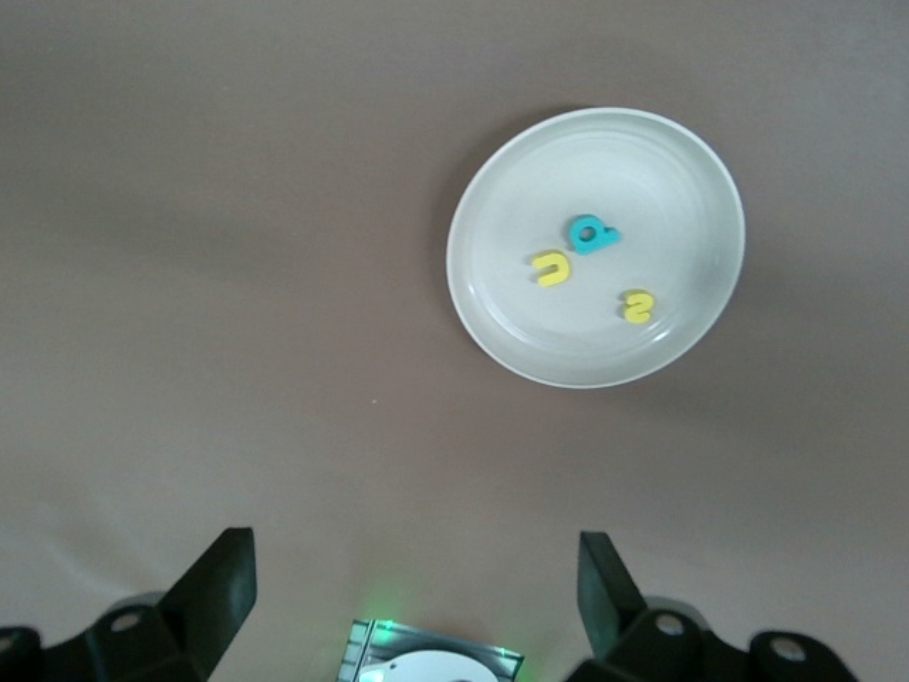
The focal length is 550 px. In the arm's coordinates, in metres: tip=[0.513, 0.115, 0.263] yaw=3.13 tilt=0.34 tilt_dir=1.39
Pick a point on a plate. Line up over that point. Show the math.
Plate: at (614, 199)
Where the gripper would land: (459, 274)
Gap right in the picture ≈ 0.104 m
Gap up in the picture ≈ 0.049 m
Picture right, in the arm's axes = (cos(yaw), sin(yaw)) = (cos(3.13), sin(3.13)) = (-1.000, 0.012)
Picture up, in the arm's axes = (-sin(yaw), cos(yaw)) = (-0.012, -1.000)
Move = gap right × picture right + gap up × picture up = 0.104 × (-1.000, 0.012) + 0.049 × (-0.012, -1.000) = (-0.105, -0.048) m
Goal = tip + move = (0.513, 0.115) + (-0.105, -0.048) = (0.408, 0.067) m
Length of the move = √((-0.105)² + (-0.048)²) = 0.115 m
Already lined up (within 0.02 m)? 0.115 ≥ 0.02, so no
